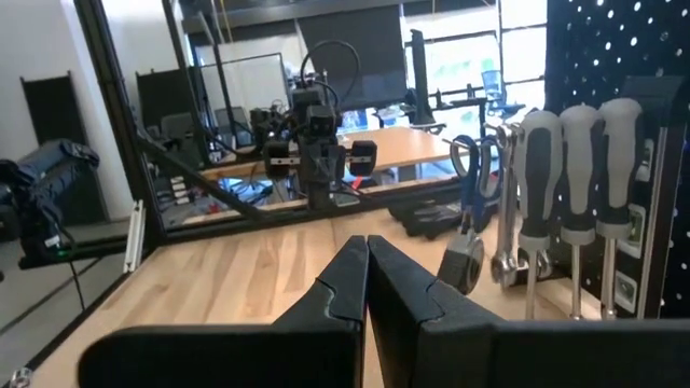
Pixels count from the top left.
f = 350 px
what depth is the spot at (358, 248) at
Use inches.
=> That's 3.7 inches.
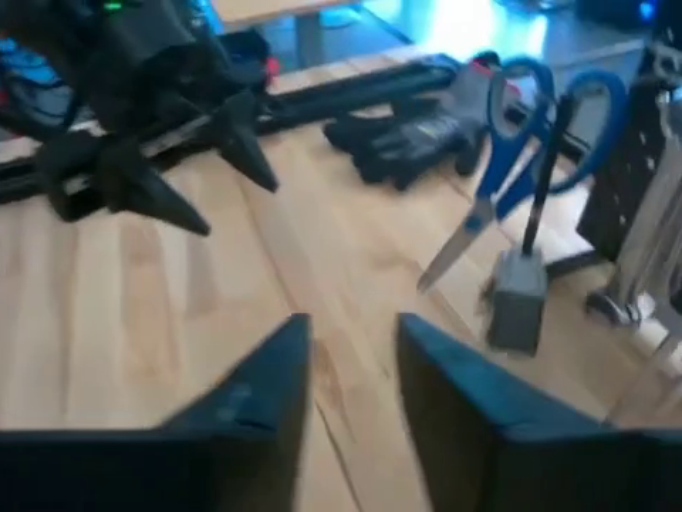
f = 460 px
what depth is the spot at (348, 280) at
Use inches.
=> That's 16.2 inches.
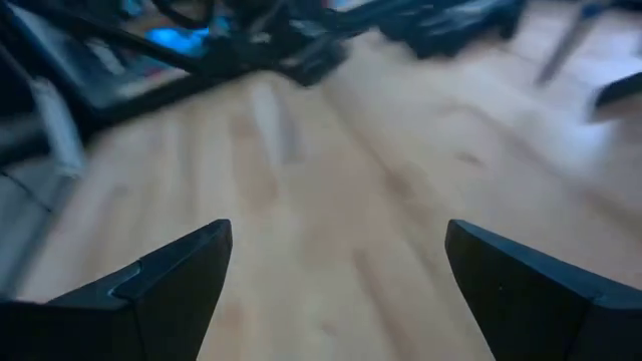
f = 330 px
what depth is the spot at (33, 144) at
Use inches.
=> That's 21.5 inches.
